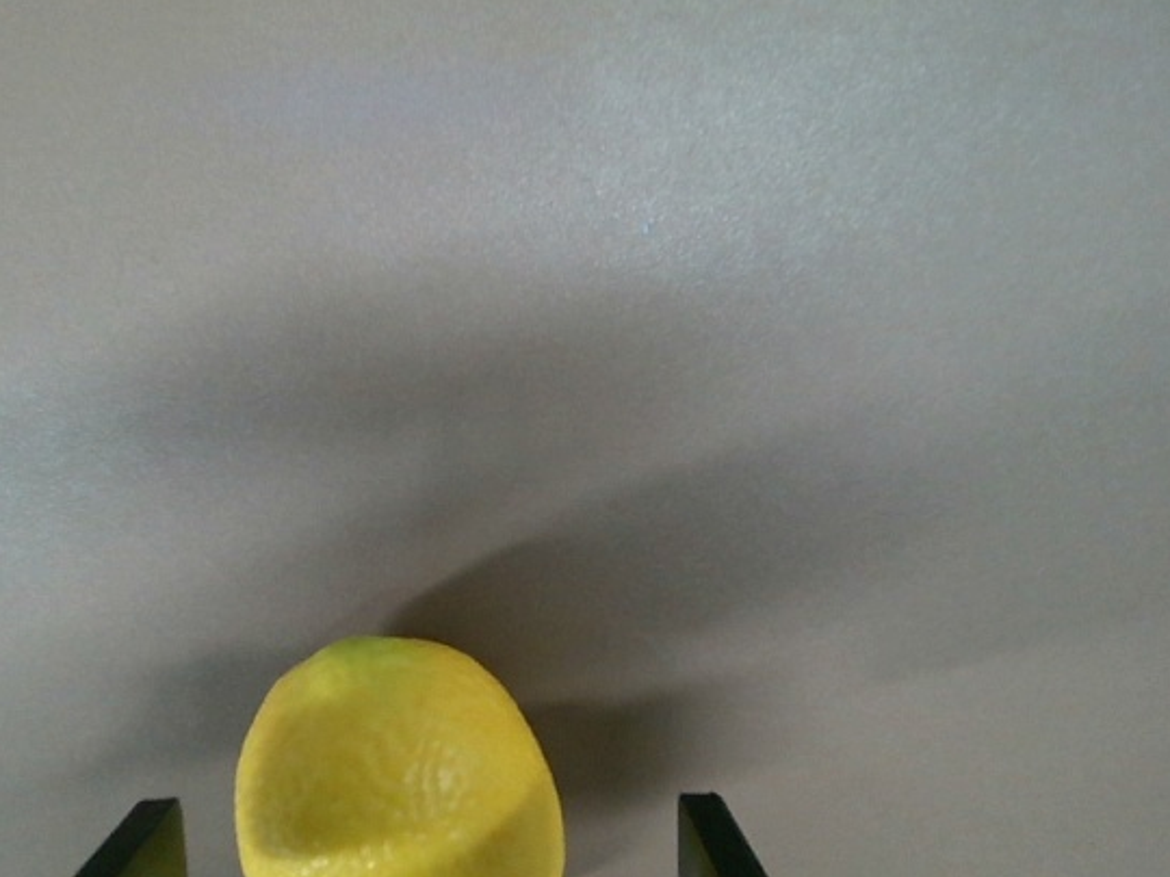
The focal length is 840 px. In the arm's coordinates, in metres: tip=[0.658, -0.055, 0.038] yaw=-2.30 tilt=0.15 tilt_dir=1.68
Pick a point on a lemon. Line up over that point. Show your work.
Lemon: at (399, 826)
Where the gripper would land: (433, 806)
Error right in the image ≈ -0.004 m
Error up in the image ≈ 0.003 m
Image right, in the arm's axes = (cos(yaw), sin(yaw)) = (cos(-2.30), sin(-2.30)) = (-0.666, -0.746)
Image up, in the arm's axes = (-sin(yaw), cos(yaw)) = (0.746, -0.666)
Move = error right × image right + error up × image up = -0.004 × (-0.666, -0.746) + 0.003 × (0.746, -0.666) = (0.005, 0.001) m
Goal = tip + move = (0.658, -0.055) + (0.005, 0.001) = (0.663, -0.054) m
Distance to move = √(0.005² + 0.001²) = 0.005 m
Lined up before moving (within 0.02 m)? 0.005 < 0.02, so yes
